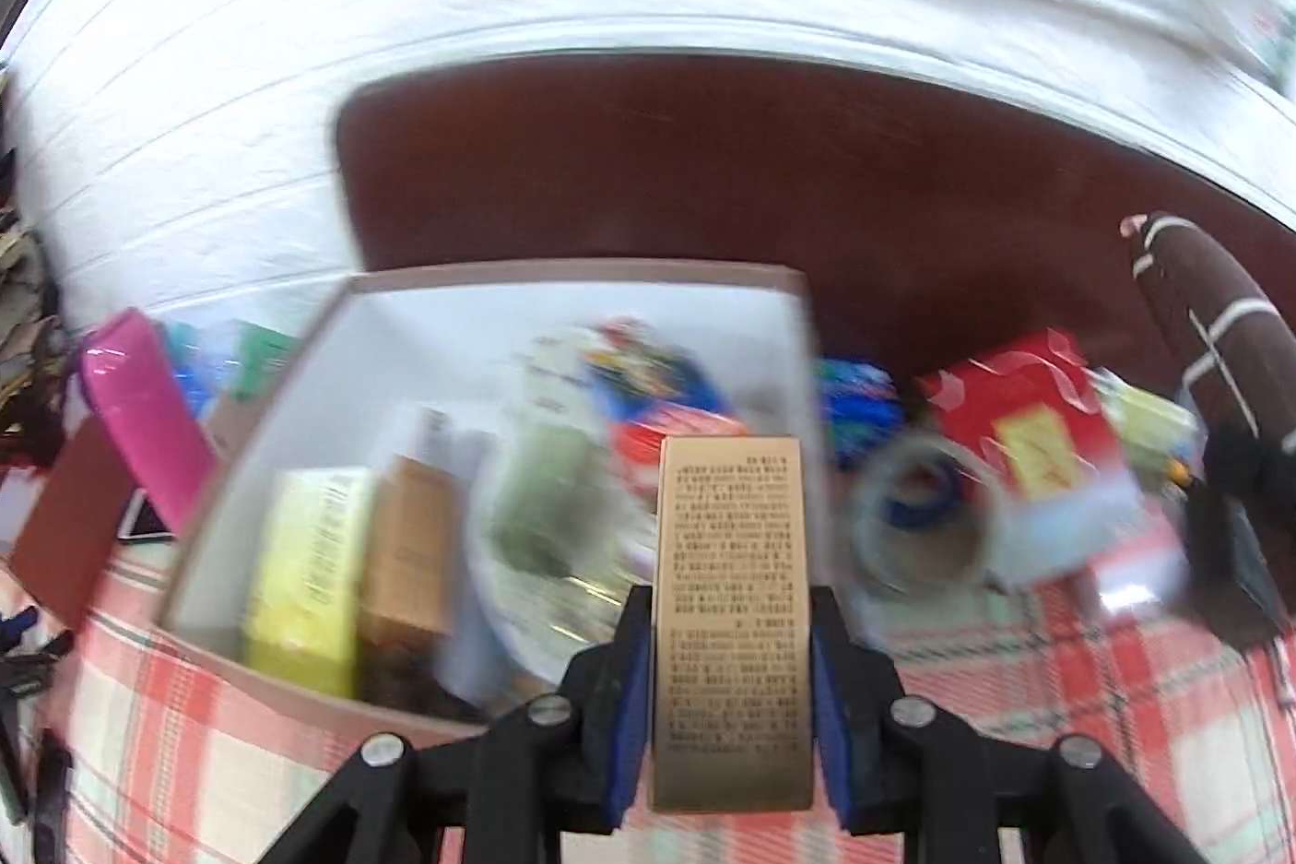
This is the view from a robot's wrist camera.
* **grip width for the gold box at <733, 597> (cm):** 3.0
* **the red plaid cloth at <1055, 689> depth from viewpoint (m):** 0.282
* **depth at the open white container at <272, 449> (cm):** 23.5
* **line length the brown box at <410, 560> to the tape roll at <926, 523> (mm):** 271
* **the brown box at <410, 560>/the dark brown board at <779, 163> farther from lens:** dark brown board
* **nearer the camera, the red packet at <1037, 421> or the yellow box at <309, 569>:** yellow box
